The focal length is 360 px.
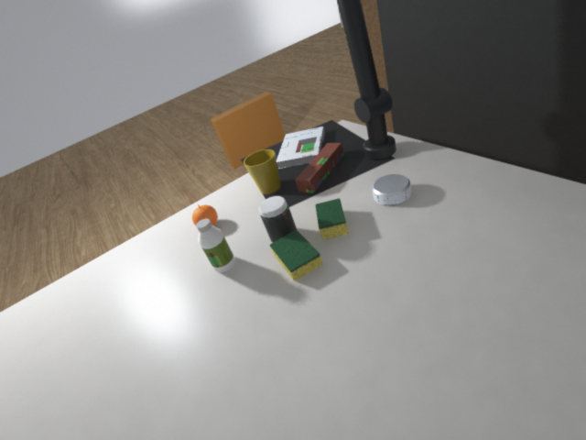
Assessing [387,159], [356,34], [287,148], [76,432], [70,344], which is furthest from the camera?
[287,148]

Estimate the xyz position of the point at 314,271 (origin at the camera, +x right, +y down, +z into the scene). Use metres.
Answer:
(0.043, 0.103, 0.722)

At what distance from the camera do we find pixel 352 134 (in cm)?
115.2

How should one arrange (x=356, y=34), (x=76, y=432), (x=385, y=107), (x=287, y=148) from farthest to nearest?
(x=287, y=148) → (x=385, y=107) → (x=356, y=34) → (x=76, y=432)

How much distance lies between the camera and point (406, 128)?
1.372 meters

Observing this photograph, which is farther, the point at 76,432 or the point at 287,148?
the point at 287,148

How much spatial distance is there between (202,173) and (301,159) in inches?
72.31

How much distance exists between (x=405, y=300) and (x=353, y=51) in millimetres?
584

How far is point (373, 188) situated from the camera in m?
0.832

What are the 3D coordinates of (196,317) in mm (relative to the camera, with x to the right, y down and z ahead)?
(-190, 192, 715)

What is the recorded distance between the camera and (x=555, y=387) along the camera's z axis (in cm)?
44.8

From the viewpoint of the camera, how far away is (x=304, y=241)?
0.755 metres

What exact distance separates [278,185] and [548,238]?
2.054 ft

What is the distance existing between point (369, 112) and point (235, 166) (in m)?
1.871

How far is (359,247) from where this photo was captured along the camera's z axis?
2.433 ft

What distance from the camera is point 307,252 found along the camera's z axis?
0.726 meters

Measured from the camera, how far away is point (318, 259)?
2.353 feet

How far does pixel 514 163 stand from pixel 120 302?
112.8cm

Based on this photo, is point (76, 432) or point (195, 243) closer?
point (76, 432)

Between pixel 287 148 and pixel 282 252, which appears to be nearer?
pixel 282 252

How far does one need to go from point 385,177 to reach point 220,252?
0.415 meters

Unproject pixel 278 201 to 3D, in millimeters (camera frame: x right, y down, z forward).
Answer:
(-31, -41, 786)

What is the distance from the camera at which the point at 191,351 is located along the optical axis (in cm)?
65.2
